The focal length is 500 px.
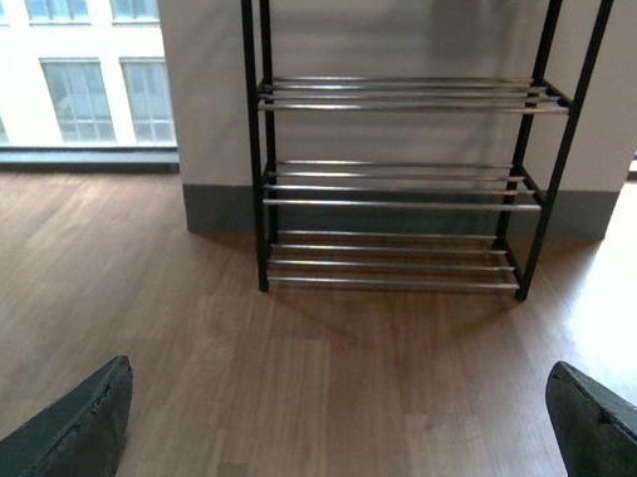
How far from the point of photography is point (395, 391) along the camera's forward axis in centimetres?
74.4

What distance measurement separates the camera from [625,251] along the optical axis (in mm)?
1105

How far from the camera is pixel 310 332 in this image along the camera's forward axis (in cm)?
85.4

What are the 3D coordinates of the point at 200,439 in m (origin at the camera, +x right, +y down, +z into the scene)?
(-0.161, 0.275, 0.662)

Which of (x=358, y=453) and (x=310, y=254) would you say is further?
(x=310, y=254)

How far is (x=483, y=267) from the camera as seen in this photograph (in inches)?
39.69

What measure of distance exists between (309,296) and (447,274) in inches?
11.42

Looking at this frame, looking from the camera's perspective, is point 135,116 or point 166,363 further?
point 135,116

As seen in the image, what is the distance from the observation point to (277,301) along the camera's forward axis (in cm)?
92.5

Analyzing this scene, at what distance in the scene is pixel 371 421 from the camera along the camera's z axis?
696mm

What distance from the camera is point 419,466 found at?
638mm

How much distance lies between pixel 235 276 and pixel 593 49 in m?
0.700

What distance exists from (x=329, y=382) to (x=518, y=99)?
0.598 metres

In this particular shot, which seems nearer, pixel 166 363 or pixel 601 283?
pixel 166 363

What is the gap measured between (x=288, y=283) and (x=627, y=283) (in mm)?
670

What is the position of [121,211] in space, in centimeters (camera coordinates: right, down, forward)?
(-49.2, -6.7, 123.1)

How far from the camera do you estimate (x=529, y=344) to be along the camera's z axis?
0.836 meters

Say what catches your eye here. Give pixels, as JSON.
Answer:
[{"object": "shoe rack", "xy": [392, 187]}]
